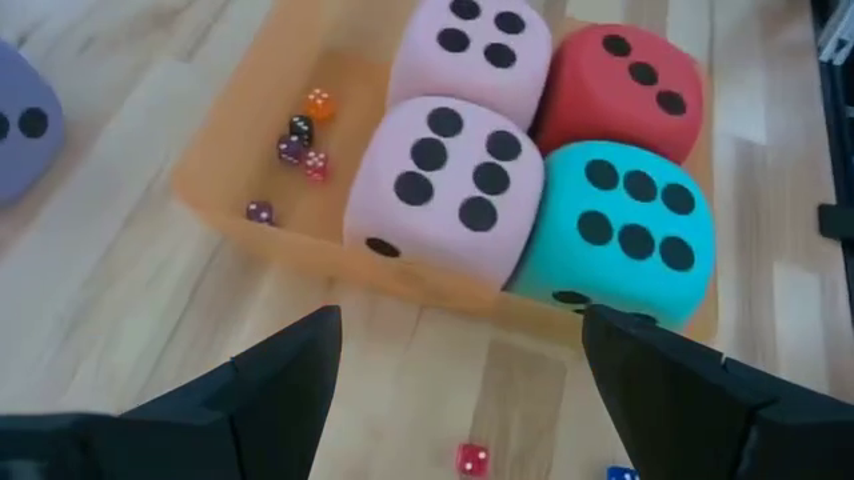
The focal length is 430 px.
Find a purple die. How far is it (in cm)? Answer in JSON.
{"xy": [31, 111], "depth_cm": 22.8}
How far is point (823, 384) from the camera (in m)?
0.26
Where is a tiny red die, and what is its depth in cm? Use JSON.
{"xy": [473, 454], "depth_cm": 21.0}
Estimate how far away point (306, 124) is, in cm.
26.7
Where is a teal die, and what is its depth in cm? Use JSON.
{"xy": [621, 244], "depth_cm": 18.7}
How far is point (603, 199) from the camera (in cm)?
19.5
